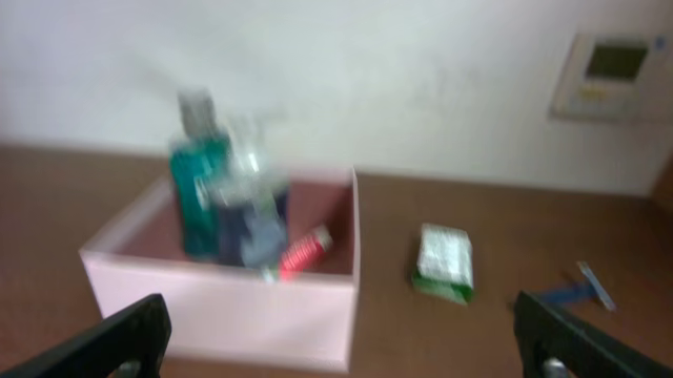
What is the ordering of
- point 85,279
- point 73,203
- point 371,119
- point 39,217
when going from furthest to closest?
1. point 371,119
2. point 73,203
3. point 39,217
4. point 85,279

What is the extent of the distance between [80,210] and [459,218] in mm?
530

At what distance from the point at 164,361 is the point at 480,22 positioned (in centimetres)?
58.4

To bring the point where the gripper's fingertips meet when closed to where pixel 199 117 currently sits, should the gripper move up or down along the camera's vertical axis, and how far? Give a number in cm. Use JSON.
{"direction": "up", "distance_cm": 10.2}

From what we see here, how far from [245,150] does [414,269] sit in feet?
0.759

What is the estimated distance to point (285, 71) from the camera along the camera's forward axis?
0.564 meters

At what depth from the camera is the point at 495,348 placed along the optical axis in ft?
0.997

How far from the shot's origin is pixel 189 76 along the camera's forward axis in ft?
1.890

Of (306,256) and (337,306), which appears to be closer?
(337,306)

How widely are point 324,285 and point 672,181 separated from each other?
699mm

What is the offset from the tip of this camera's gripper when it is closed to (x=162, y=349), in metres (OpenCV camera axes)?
(-0.047, 0.010, -0.001)

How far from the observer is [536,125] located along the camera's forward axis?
580mm

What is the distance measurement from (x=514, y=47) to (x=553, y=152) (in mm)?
203

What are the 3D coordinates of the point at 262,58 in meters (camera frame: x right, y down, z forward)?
(-0.116, -0.213, 0.556)

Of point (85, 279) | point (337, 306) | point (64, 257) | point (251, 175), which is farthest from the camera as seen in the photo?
point (64, 257)

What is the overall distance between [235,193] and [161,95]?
0.387m

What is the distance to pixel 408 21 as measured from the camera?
52.1 cm

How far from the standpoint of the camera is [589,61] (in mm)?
524

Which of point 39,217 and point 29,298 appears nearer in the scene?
point 29,298

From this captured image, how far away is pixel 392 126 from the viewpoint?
59.5cm

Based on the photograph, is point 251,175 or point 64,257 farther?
point 64,257

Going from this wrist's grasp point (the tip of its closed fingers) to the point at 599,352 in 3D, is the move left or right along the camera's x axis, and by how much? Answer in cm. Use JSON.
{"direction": "right", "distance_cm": 4.9}

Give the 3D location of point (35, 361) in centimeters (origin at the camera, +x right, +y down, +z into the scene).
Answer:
(-5.6, 3.2, 6.3)

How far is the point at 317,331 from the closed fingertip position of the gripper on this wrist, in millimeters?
172

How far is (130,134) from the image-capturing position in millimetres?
630

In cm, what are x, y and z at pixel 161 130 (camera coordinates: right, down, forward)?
(-31.6, -10.6, 62.3)

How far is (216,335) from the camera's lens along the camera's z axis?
0.850 ft
